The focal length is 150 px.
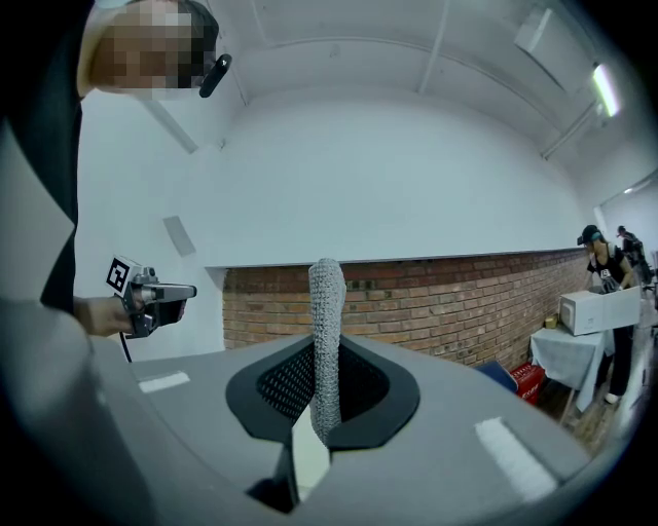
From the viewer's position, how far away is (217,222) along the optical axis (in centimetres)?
76.6

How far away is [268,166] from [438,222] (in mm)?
995

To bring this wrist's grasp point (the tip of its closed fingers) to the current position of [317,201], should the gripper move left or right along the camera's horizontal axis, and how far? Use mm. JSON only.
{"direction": "left", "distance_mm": 58}

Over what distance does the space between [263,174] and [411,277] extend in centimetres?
103.2

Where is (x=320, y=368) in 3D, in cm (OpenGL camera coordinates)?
(-0.5, -6.1, -7.5)

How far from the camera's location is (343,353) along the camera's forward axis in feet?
0.252

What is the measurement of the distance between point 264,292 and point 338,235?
1.708 feet

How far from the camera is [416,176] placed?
73.8 centimetres

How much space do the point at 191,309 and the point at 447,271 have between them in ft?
4.665

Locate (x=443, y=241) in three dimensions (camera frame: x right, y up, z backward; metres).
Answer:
(0.562, 0.082, -0.665)

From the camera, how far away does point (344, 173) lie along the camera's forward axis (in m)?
0.764

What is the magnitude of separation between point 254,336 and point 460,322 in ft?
3.928

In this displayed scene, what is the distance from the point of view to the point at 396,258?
2.195ft

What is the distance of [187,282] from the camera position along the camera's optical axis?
2.091ft

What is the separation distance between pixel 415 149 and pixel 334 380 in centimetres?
115.7

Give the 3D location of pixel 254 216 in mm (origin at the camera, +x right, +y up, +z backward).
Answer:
(-399, 223, -753)

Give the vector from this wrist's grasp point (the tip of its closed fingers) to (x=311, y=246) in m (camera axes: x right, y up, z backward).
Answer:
(-0.081, 0.110, -0.596)

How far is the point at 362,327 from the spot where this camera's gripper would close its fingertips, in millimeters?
739

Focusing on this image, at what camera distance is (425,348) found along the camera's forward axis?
0.704m

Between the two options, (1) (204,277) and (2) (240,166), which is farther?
(2) (240,166)

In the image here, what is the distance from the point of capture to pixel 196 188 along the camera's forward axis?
26.63 inches

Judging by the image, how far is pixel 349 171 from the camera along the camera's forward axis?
0.765 meters

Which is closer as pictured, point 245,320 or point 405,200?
point 405,200

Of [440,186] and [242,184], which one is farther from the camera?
[242,184]

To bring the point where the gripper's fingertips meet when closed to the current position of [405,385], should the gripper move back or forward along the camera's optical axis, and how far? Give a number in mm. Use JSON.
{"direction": "back", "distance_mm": 63}
